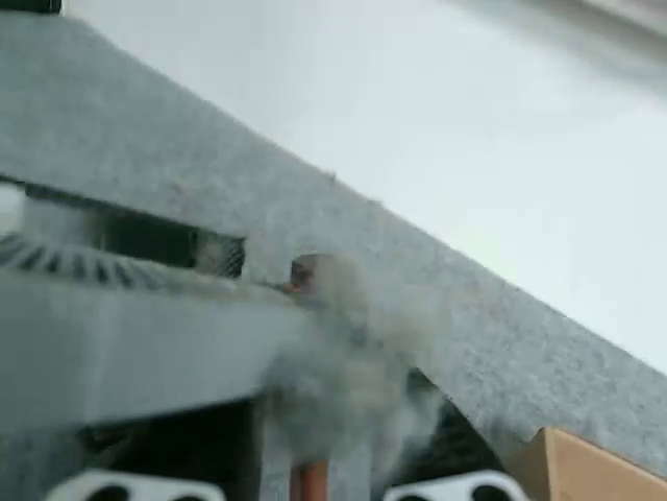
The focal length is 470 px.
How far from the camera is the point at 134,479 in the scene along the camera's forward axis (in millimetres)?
70

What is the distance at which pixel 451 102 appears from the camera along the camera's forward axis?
1.384ft

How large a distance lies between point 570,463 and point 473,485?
0.22m

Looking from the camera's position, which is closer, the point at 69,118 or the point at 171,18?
the point at 69,118

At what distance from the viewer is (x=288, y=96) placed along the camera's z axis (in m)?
0.50

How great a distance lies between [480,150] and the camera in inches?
16.72

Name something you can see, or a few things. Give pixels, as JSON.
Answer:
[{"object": "copper sleeve", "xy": [307, 483]}]

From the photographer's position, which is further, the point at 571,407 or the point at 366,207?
the point at 366,207

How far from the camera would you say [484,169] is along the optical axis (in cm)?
42.9

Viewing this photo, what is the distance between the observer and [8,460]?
181 millimetres

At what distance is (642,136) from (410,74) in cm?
19.7

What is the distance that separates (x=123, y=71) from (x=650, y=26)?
1.695 ft

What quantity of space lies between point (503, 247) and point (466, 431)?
0.38 meters

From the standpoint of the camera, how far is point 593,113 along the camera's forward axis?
374mm

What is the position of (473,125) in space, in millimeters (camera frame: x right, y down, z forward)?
(115, -111, 420)

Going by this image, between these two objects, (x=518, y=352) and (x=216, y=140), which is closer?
(x=518, y=352)

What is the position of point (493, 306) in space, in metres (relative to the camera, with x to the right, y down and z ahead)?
(0.129, 0.048, 0.407)

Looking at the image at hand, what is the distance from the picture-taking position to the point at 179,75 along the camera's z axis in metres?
0.56
